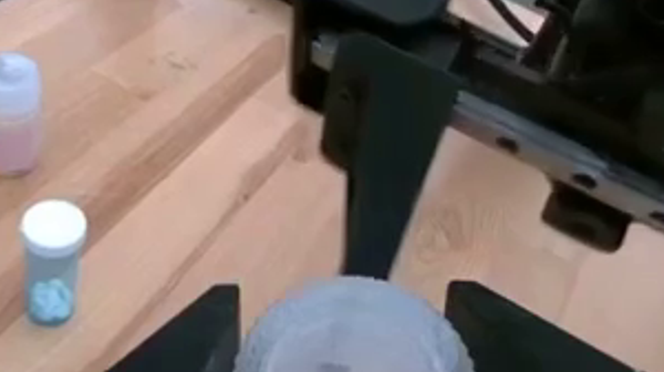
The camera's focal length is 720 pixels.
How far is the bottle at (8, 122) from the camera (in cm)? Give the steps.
Physical size ≈ 6.5 cm
Edge pixels: (8, 54), (8, 176)
Size in pixels = 176 - 54 = 122 px
Distance = focal length · physical size / size in pixels = 720 · 6.5 / 122 = 38.4 cm
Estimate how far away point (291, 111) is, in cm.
48.7
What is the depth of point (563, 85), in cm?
16.6
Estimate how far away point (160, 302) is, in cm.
35.6
